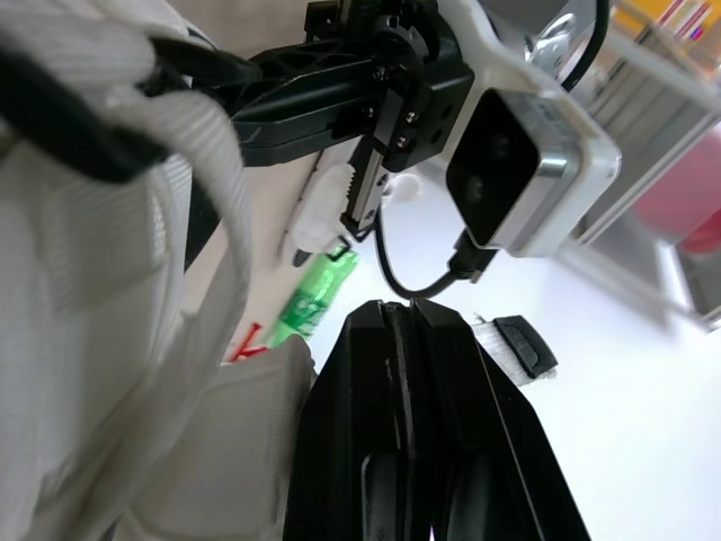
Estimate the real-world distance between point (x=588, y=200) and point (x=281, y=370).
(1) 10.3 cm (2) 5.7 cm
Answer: (1) 10.3 cm
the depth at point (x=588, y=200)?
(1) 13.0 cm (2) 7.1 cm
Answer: (1) 13.0 cm
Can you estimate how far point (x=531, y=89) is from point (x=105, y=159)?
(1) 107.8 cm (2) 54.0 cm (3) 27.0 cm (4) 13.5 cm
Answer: (4) 13.5 cm
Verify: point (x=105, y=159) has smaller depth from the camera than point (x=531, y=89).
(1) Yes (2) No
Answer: (1) Yes
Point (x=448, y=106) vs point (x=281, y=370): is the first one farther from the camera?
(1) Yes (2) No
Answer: (1) Yes
